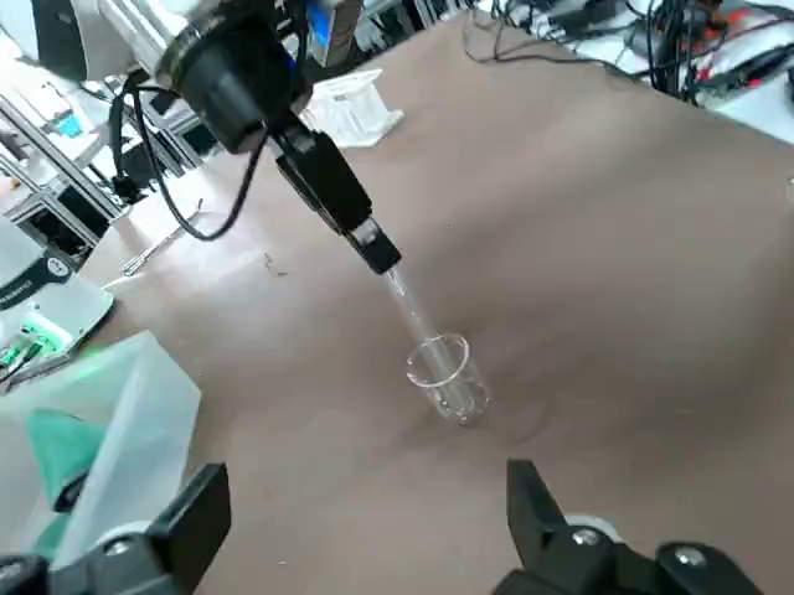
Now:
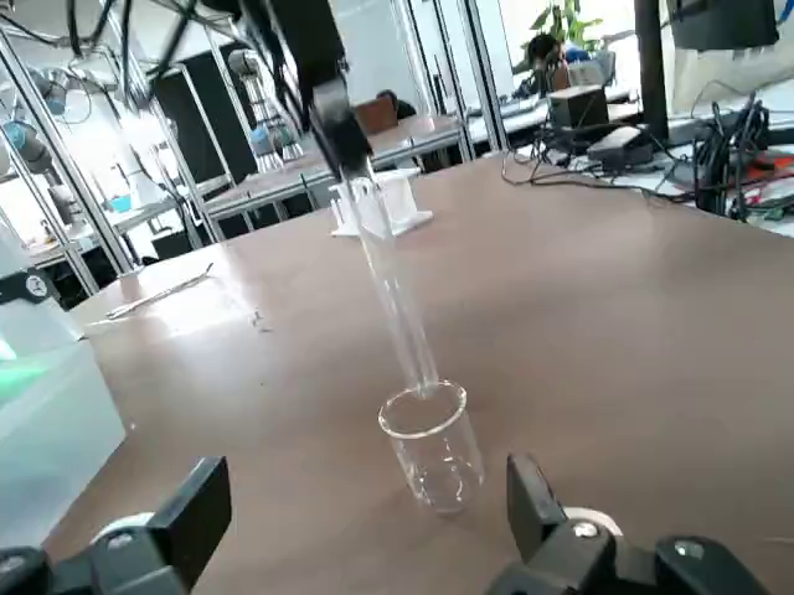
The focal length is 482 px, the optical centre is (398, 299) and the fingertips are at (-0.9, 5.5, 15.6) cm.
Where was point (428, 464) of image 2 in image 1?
[447, 389]
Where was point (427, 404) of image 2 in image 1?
[439, 352]
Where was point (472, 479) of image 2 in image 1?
[482, 397]
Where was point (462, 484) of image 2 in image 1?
[474, 401]
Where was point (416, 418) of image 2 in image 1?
[433, 369]
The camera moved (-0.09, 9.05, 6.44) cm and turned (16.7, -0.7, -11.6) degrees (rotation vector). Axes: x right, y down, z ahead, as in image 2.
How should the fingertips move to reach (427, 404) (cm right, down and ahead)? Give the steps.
Match in image 1: (439, 352)
Lens distortion: small
With the camera's turn undone = (439, 352) rotated by (-16.7, 0.7, 11.6) degrees = (421, 511)
Parallax in y = 511 - 404 = 107 px
Pixels from centre = 511 - 299 = 212 px
Depth = (focal length × move down - pixels from centre × move ahead) / parallax = (482 × 9.05 - 212 × 6.44) / 107 = (4362.1 - 1365.28) / 107 = 2996.82 / 107 = 28.0 cm
Right of the camera = (x - centre x) × depth / focal length = (427 - 398) × 28.0 / 482 = 1.7 cm
Down from the camera = (y - centre y) × depth / focal length = (404 - 299) × 28.0 / 482 = 6.1 cm
From the fingertips = (right, down, depth) - fingertips = (1.7, 6.1, 28.0) - (-0.9, 5.5, 15.6) = (2.6, 0.6, 12.4) cm
Would closing now pinch that exact spot? no
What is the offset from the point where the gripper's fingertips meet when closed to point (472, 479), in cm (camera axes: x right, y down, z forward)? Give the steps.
Match in image 1: (482, 397)
Lens distortion: small
With the camera's turn undone = (482, 397) rotated by (-16.7, 0.7, 11.6) degrees = (459, 575)
Parallax in y = 575 - 479 = 96 px
Pixels from centre = 575 - 299 = 276 px
Depth = (focal length × move down - pixels from centre × move ahead) / parallax = (482 × 9.05 - 276 × 6.44) / 96 = (4362.1 - 1777.44) / 96 = 2584.66 / 96 = 26.9 cm
Right of the camera = (x - centre x) × depth / focal length = (472 - 398) × 26.9 / 482 = 4.1 cm
Down from the camera = (y - centre y) × depth / focal length = (479 - 299) × 26.9 / 482 = 10.0 cm
From the fingertips = (right, down, depth) - fingertips = (4.1, 10.0, 26.9) - (-0.9, 5.5, 15.6) = (5.0, 4.5, 11.3) cm
Would closing now pinch that exact spot? no
